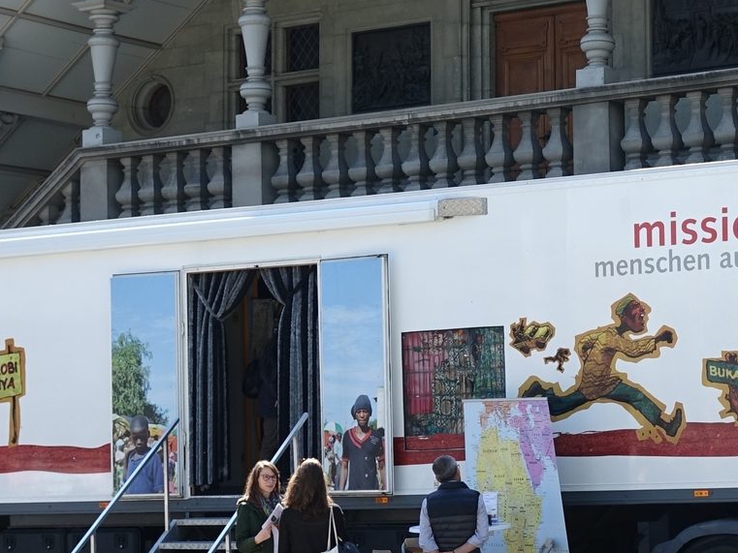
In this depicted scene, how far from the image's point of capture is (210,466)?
16705mm

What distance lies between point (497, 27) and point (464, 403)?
30.2 feet

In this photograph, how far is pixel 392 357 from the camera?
15.3 meters

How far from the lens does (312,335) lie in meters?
16.0

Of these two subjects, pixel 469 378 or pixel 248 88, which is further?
pixel 248 88

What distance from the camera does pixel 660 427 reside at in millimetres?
14211

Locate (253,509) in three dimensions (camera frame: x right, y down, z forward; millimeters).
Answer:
(-794, 1623, 14353)

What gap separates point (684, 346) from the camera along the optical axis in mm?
14094

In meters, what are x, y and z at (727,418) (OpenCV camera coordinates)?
(2.47, 0.99, 13.95)

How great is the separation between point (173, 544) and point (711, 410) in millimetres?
4515

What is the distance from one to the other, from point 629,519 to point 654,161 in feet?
13.5

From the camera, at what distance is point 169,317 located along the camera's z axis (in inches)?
646

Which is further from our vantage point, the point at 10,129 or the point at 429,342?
the point at 10,129

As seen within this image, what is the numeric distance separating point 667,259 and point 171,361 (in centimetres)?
433

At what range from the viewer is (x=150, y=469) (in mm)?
16386

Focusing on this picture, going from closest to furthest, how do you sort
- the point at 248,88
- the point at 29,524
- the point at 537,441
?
the point at 537,441 → the point at 29,524 → the point at 248,88

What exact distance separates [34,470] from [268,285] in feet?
8.50

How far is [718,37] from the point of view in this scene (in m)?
21.3

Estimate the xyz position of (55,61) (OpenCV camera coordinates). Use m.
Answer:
(-3.49, -2.41, 23.15)

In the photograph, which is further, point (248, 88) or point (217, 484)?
point (248, 88)

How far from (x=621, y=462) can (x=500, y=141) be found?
503cm

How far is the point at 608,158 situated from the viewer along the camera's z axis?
1790cm

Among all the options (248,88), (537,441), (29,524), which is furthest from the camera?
(248,88)
